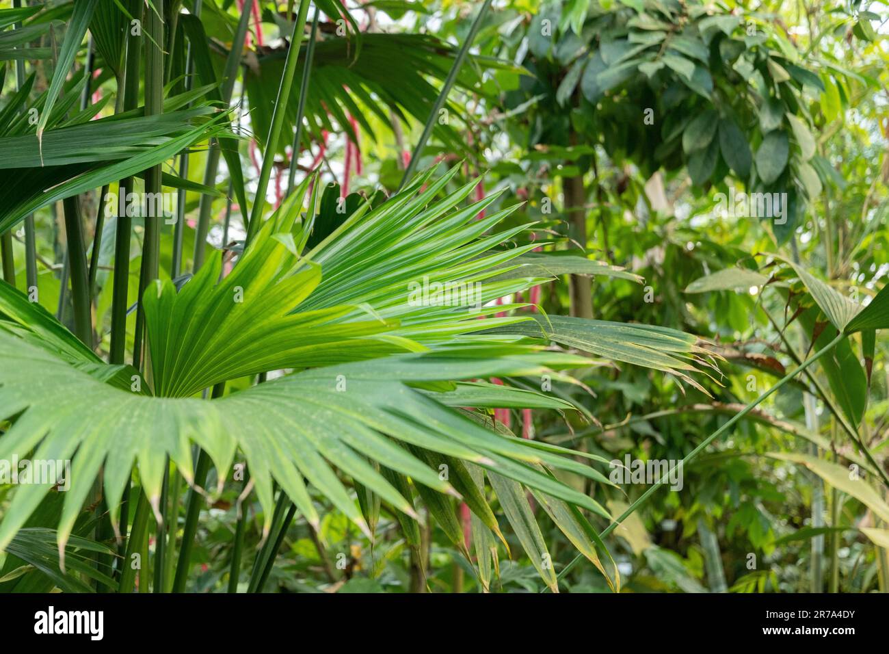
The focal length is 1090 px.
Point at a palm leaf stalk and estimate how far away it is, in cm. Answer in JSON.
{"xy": [707, 442], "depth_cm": 237.4}
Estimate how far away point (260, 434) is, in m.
1.545
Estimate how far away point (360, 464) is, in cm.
152.0
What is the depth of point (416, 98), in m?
3.077
